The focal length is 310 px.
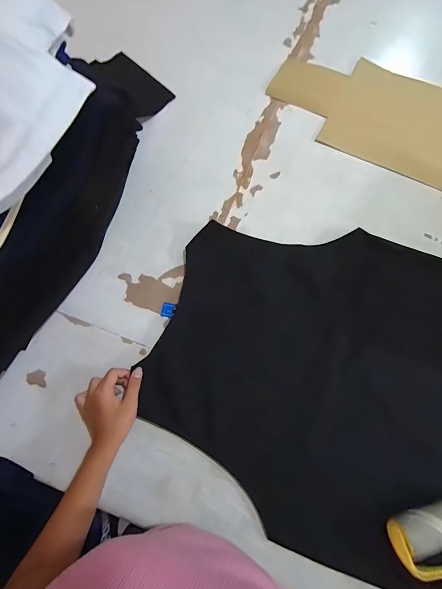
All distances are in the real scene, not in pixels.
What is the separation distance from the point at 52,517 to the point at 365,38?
111.1cm

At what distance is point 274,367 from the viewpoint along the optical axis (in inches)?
23.47

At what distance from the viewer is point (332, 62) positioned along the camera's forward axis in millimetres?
724

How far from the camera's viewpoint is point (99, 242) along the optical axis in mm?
542

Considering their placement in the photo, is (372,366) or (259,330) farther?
(259,330)

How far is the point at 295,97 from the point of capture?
2.202 feet

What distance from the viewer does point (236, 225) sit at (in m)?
0.572

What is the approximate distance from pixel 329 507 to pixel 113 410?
14.52 inches

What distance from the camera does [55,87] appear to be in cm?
43.6

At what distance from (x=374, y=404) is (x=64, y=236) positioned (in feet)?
1.889

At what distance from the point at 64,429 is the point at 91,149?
436mm

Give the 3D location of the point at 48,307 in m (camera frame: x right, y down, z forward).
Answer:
(-0.280, 0.021, 0.503)

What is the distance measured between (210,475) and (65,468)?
211mm

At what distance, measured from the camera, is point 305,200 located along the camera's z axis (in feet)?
1.934

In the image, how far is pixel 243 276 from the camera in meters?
0.572

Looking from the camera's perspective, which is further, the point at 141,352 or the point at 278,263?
the point at 278,263

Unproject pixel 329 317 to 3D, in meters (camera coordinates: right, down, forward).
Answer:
(0.201, 0.043, 0.575)

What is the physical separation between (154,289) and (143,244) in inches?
3.36

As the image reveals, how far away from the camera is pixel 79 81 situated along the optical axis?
1.480ft

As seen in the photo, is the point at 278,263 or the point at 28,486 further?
the point at 278,263

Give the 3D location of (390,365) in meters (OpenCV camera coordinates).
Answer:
(0.278, 0.116, 0.508)
